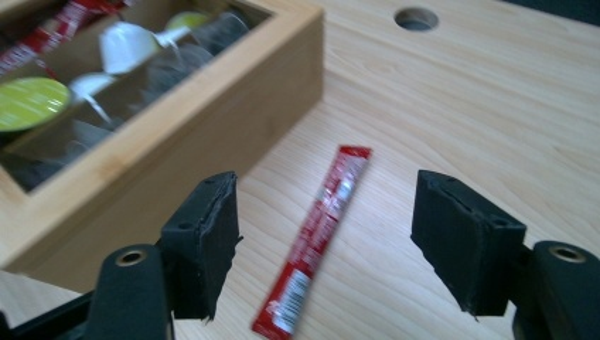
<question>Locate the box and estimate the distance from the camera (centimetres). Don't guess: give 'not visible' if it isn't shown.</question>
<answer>(212,135), 19.1 cm</answer>
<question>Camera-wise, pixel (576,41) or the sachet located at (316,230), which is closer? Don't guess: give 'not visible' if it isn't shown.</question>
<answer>sachet located at (316,230)</answer>
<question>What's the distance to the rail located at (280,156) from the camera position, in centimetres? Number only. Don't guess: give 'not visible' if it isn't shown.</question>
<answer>not visible</answer>
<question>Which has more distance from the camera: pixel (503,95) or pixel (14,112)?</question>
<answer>pixel (503,95)</answer>
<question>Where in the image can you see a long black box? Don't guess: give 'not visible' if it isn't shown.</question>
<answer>not visible</answer>
